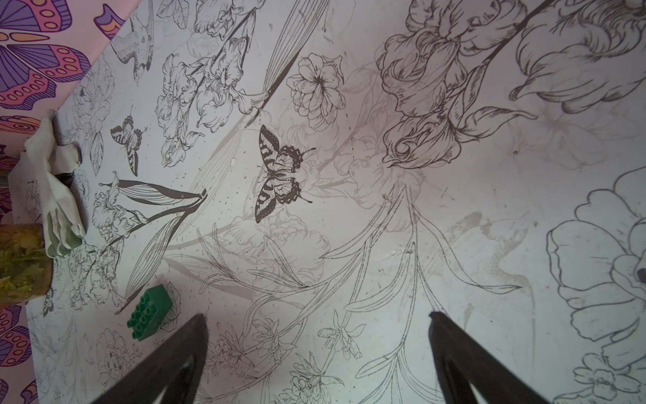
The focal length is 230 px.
Forward gap along the gripper's pointing direction between gripper tips and the green brick located at 155,303 in centimetres?
I'd say 13.4 cm.
left or right to line up w/ the green brick located at 155,303?
For the green brick located at 155,303, it's left.
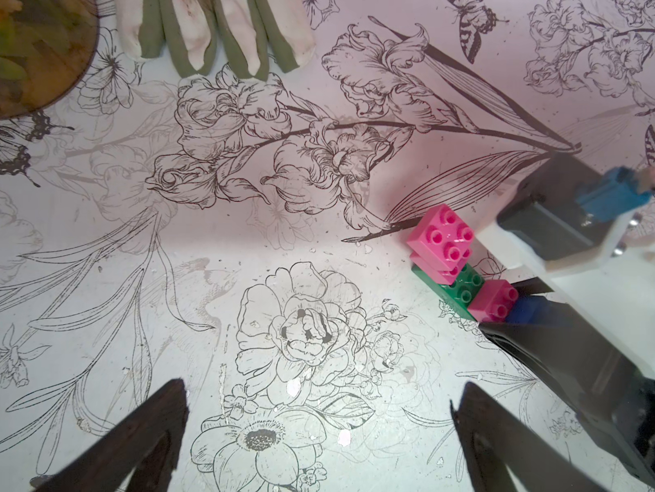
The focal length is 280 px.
Forward gap along the gripper's pointing direction between gripper tips and the green brick located at 460,292 in centimetres?
I'd say 11.8 cm.
left or right to line up w/ the pink brick located at 490,306?
For the pink brick located at 490,306, it's right.
